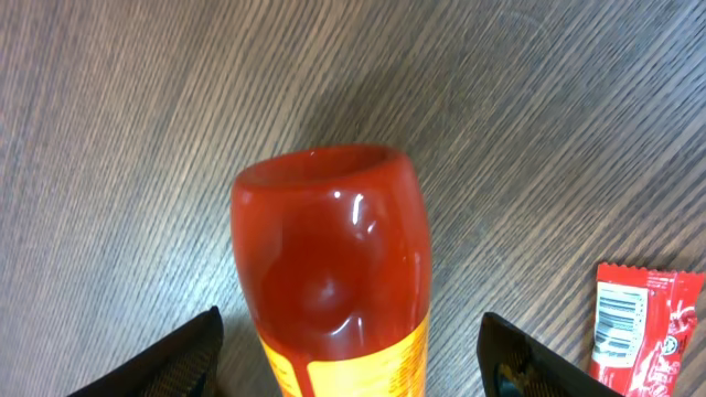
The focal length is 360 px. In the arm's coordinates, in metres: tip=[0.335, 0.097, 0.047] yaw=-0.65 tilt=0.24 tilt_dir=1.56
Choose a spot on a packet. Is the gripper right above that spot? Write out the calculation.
Packet: at (645, 301)
Spot straight below the gripper: (348, 328)
Offset right in the picture ≈ 0.103 m
Offset up in the picture ≈ -0.012 m (measured parallel to the ground, though from here the point appears above the landing spot)
Picture right, in the arm's axes = (cos(yaw), sin(yaw)) = (cos(-0.65), sin(-0.65)) = (0.796, -0.605)
Picture up, in the arm's axes = (-sin(yaw), cos(yaw)) = (0.605, 0.796)
Move = offset right * picture right + offset up * picture up = 0.103 * (0.796, -0.605) + (-0.012) * (0.605, 0.796) = (0.075, -0.072) m
New position = tip + move = (0.335, 0.097) + (0.075, -0.072) = (0.410, 0.025) m
Length of the move = sqrt(0.075^2 + (-0.072)^2) = 0.104 m
Lined up (within 0.02 m)? 0.104 >= 0.02, so no
